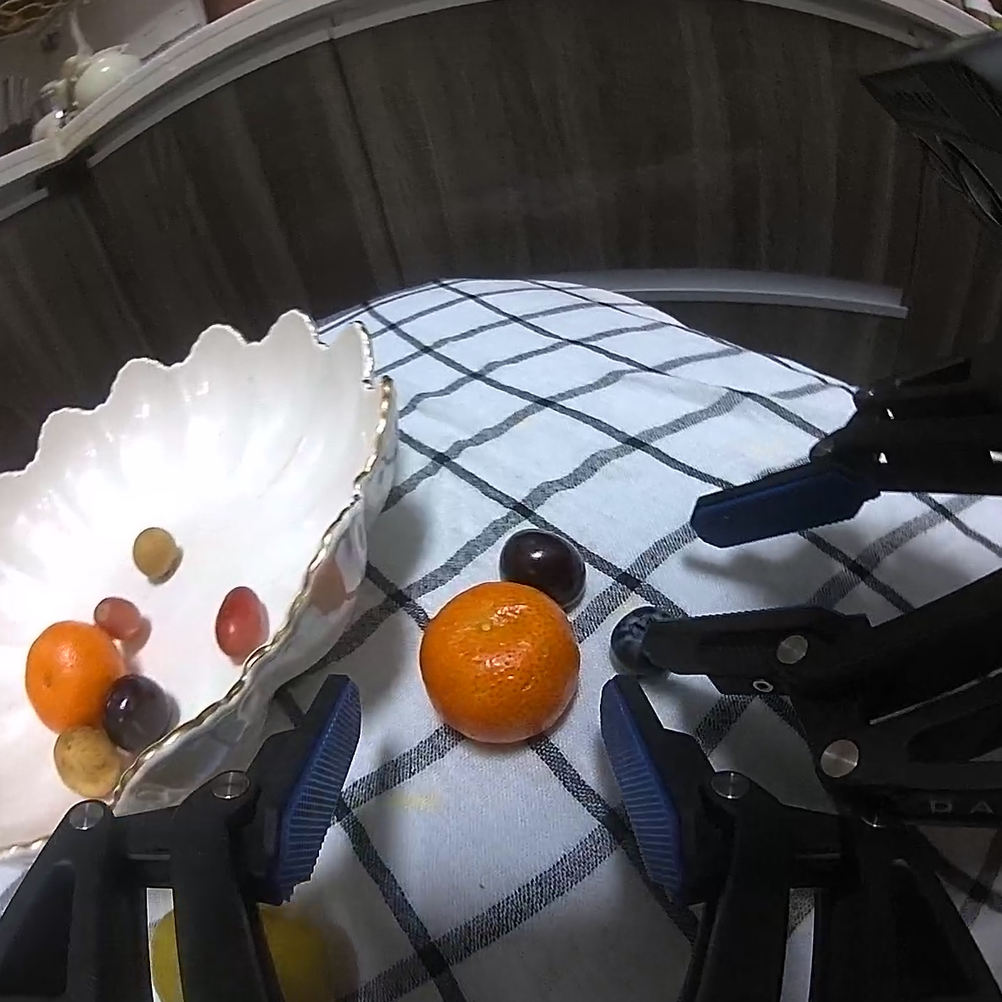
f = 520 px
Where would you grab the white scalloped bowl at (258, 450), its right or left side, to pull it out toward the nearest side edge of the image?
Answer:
left
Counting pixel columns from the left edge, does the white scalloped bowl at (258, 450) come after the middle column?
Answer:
no
